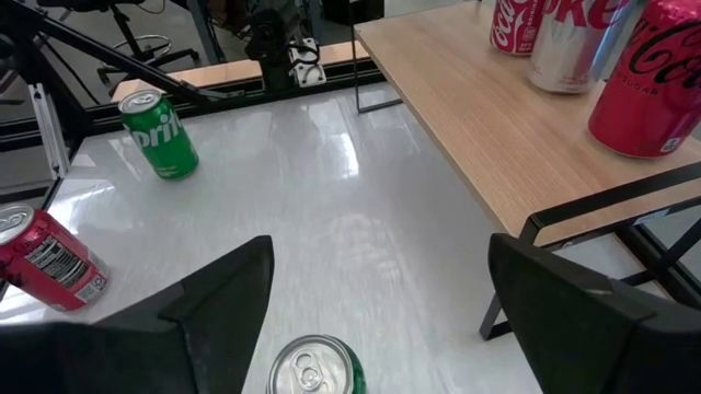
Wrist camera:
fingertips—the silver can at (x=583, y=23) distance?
Around 31.7 centimetres to the silver can at (x=583, y=23).

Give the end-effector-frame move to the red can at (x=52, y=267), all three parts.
The red can at (x=52, y=267) is 30.9 centimetres left, 13.5 centimetres down and 20.9 centimetres forward.

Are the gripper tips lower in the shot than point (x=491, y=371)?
No.

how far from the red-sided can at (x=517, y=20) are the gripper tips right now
About 38.7 centimetres from the red-sided can at (x=517, y=20).

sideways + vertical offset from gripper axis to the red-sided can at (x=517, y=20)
The alignment correction needed for the red-sided can at (x=517, y=20) in the gripper's frame is 17.2 centimetres right and 10.2 centimetres up.

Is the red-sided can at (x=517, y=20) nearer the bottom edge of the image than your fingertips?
No.

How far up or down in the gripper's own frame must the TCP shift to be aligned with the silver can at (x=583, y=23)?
The TCP, moving up or down in the gripper frame to center on the silver can at (x=583, y=23), needs to go 8.9 centimetres up.

